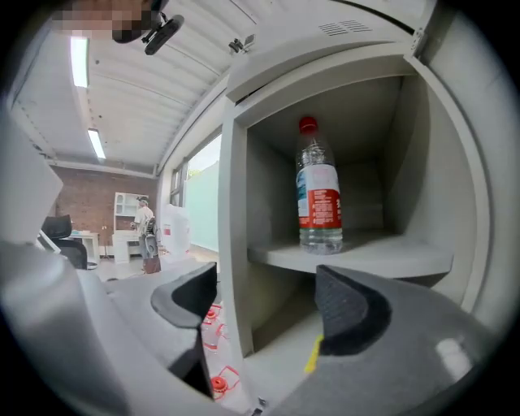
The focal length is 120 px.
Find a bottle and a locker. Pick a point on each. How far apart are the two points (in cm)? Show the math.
Bottle: pixel (318, 194), depth ≈ 15.5 cm
Locker: pixel (234, 244), depth ≈ 15.6 cm
Offset across the image ≈ 13.0 cm
Depth offset = 15.6 - 15.5 = 0.1 cm
Straight-line distance = √(offset across the image² + depth offset²) = √(13.0² + 0.1²) = 13.0 cm
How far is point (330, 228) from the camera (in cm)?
14.7
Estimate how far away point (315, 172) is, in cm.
16.0
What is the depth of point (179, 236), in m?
0.991
